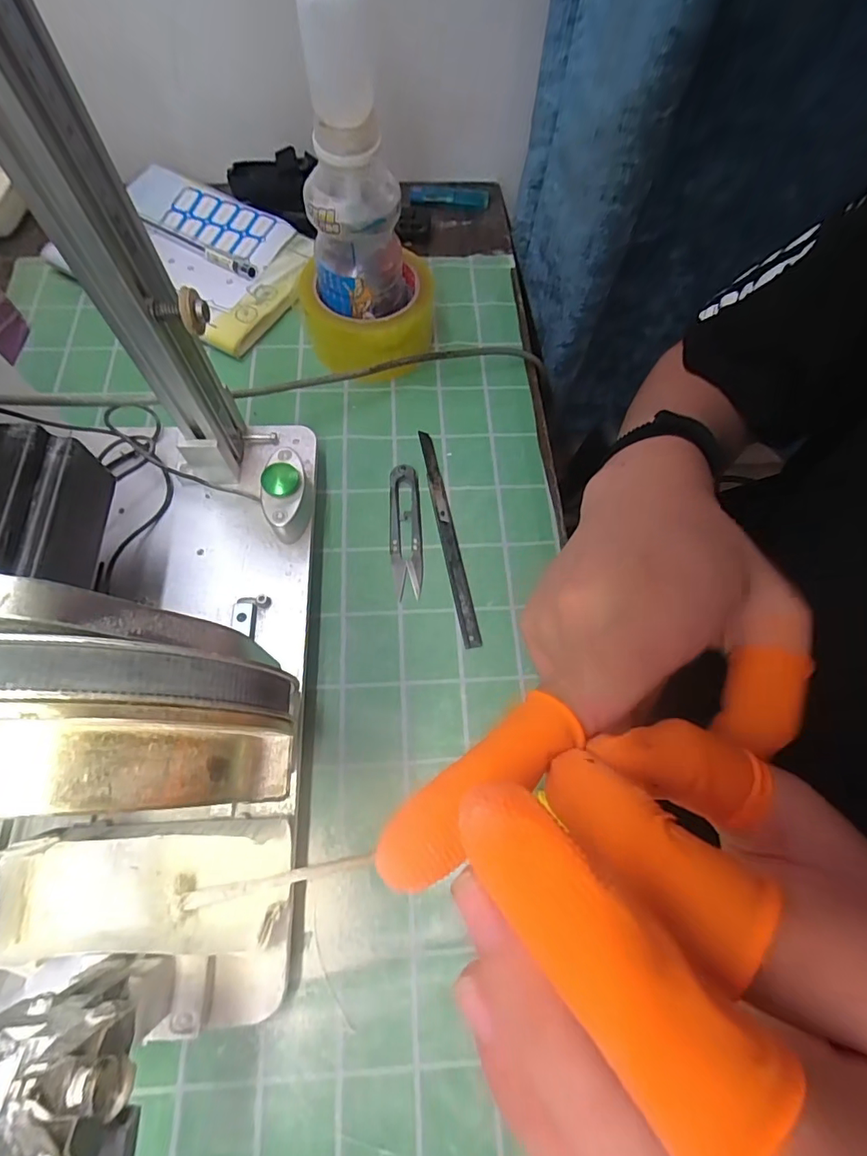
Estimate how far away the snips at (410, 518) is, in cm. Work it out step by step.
Edge pixels: (395, 466), (401, 601)
Real span across the line of sight ≈ 9.6 cm
Apparent span = √((401 - 395)² + (601 - 466)²) = 135 px
Focal length ≈ 490 px
Distance from the camera = focal length × real span / apparent span = 490 × 9.6 / 135 = 34.8 cm
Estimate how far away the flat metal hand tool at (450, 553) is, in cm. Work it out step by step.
Edge pixels: (424, 431), (474, 648)
Real span across the line of sight ≈ 15.9 cm
Apparent span = √((474 - 424)² + (648 - 431)²) = 223 px
Distance from the camera = focal length × real span / apparent span = 490 × 15.9 / 223 = 34.9 cm
